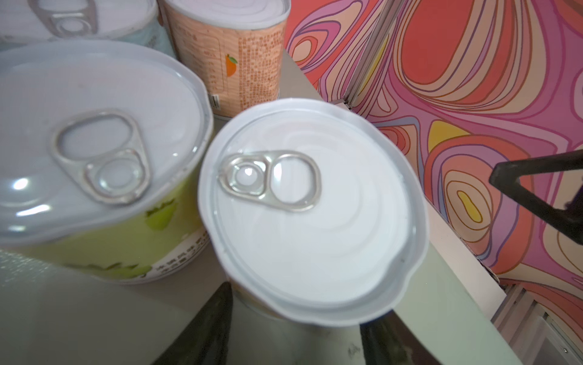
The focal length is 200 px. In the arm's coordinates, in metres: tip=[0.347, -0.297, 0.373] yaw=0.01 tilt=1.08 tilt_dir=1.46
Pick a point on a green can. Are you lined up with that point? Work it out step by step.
Green can: pixel (94, 158)
Where the gripper would land if lowered straight down: (291, 297)
Gap right in the image ≈ -0.069 m
Gap up in the image ≈ 0.028 m
Image right, in the arm's axes = (cos(yaw), sin(yaw)) = (cos(0.01), sin(0.01)) = (1.000, 0.010)
Image up, in the arm's axes = (-sin(yaw), cos(yaw)) = (-0.010, 1.000)
Move = gap right × image right + gap up × image up = -0.069 × (1.000, 0.010) + 0.028 × (-0.010, 1.000) = (-0.069, 0.027) m
Goal = tip + move = (0.347, -0.297) + (-0.069, 0.027) = (0.278, -0.270) m
Length of the move = √((-0.069)² + 0.027²) = 0.074 m
Lined up (within 0.02 m)? 0.074 ≥ 0.02, so no
